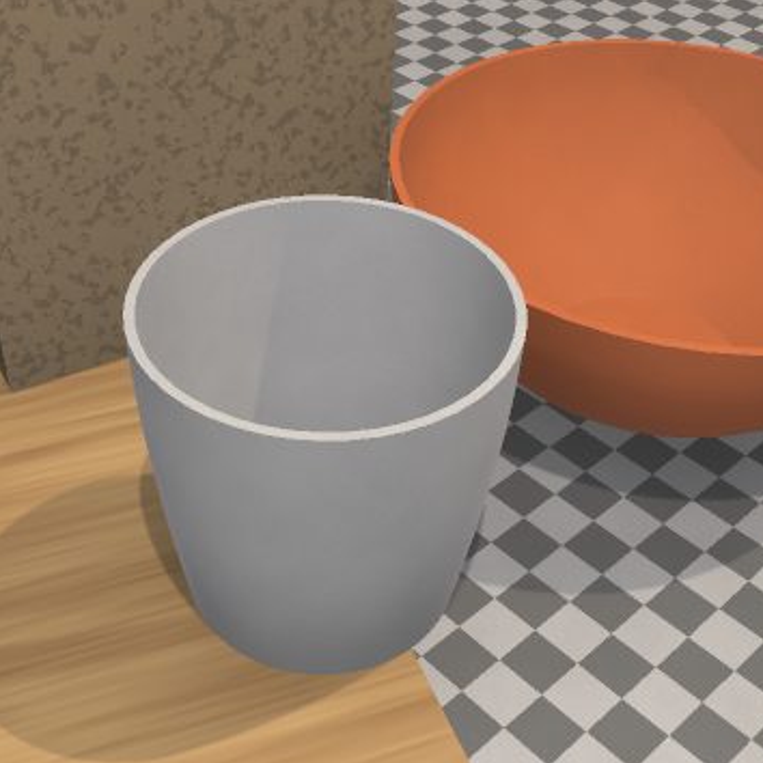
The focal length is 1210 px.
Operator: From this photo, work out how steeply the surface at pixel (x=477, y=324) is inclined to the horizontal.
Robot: roughly 87°
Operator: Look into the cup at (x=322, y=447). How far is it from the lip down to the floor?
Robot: roughly 0.073 m
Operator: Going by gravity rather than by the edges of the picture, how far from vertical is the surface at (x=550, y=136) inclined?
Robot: roughly 29°
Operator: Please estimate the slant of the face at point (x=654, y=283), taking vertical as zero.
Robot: roughly 52°
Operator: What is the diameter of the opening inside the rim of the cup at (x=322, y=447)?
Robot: roughly 0.072 m
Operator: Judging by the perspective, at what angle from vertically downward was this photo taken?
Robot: roughly 49°
